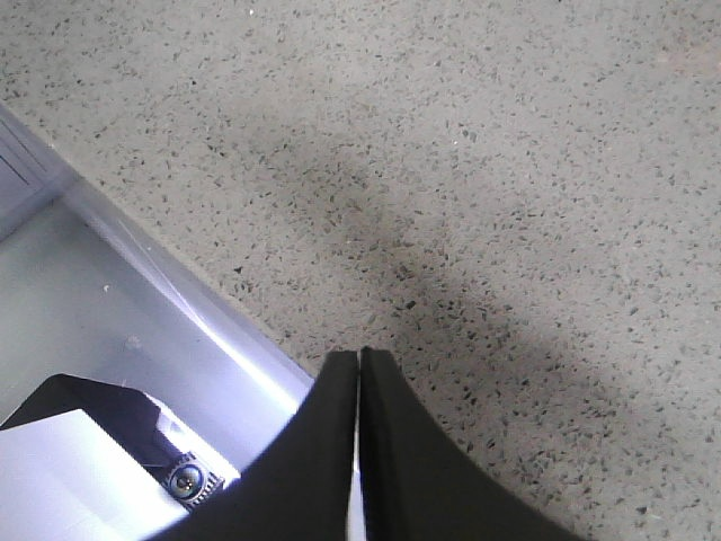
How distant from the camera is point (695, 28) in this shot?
0.264 m

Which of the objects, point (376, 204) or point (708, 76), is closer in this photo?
point (376, 204)

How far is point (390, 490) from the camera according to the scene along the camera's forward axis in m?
0.067

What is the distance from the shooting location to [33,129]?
229mm

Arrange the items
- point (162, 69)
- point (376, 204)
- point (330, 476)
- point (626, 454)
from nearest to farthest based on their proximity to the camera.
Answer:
point (330, 476) → point (626, 454) → point (376, 204) → point (162, 69)

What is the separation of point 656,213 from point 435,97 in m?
0.102

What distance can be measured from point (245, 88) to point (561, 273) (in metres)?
0.152

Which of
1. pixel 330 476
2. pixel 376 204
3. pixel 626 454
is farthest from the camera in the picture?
pixel 376 204

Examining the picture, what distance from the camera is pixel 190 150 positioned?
0.228 metres

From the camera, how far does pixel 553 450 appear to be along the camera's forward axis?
18.6 centimetres

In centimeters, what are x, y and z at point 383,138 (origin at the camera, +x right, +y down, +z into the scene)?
(1.1, -5.0, 23.4)

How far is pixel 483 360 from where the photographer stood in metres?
0.196

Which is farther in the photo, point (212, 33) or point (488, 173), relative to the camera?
point (212, 33)

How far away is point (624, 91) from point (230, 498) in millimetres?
249

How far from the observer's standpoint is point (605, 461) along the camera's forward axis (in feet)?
0.606

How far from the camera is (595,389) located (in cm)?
19.4

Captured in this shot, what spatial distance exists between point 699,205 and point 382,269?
132 millimetres

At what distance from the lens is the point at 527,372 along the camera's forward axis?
19.5 cm

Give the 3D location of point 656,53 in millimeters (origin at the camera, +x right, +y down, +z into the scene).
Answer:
(138, -94, 257)

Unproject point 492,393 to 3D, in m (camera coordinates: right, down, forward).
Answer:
(0.047, 0.047, 0.192)

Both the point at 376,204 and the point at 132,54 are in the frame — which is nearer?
the point at 376,204

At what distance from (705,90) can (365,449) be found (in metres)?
0.243

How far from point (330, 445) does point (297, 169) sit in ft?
0.533
